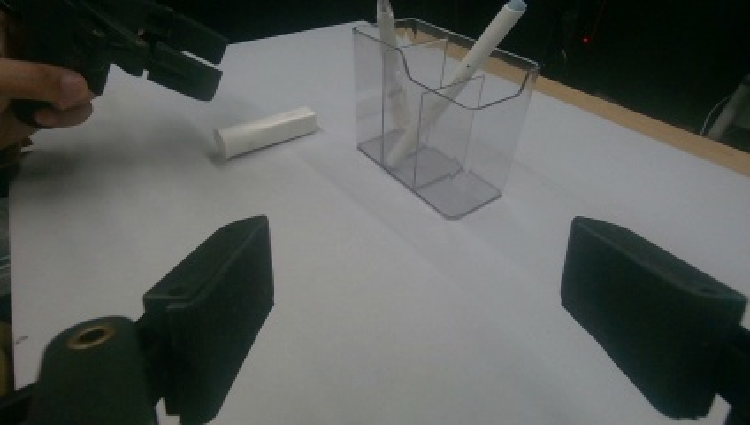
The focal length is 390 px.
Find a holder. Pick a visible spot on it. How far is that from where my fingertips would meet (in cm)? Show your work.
Where the fingertips would meet: at (405, 234), depth ≈ 11.2 cm
Holder: at (464, 117), depth ≈ 22.4 cm
Forward = object depth − fingertip depth = 22.4 − 11.2 = 11.2 cm
Right of the fingertips ≈ 4.3 cm
Down from the fingertips ≈ -6.2 cm
Total distance = √(forward² + right² + down²) = √(11.2² + 4.3² + (-6.2)²) = 13.5 cm
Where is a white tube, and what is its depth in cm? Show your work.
Pixel: (243, 137)
Opposite edges: (218, 145), (316, 120)
Size in the image = √((316 − 218)² + (145 − 120)²) = 101 px
Physical size ≈ 9.1 cm
Distance from the camera = focal length × physical size ÷ size in the image = 390 × 9.1 ÷ 101 = 35.1 cm
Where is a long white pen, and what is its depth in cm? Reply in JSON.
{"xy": [483, 46], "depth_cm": 25.4}
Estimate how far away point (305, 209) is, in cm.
27.9
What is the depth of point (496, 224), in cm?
27.5
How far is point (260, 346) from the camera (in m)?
0.20
